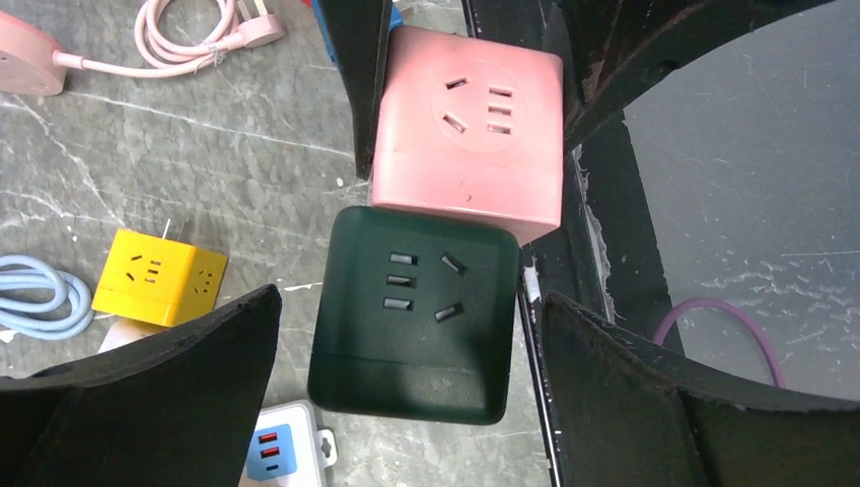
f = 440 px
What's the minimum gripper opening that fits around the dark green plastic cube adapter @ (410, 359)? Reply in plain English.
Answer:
The dark green plastic cube adapter @ (410, 359): about 2.2 in.
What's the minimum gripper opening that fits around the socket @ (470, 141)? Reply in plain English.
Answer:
The socket @ (470, 141): about 2.3 in.
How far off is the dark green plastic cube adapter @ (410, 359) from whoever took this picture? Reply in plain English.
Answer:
Maybe 4.6 in.
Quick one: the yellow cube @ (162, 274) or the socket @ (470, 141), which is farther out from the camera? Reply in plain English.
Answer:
The yellow cube.
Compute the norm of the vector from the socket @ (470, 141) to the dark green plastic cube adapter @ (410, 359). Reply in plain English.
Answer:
Close to 2.6 in.
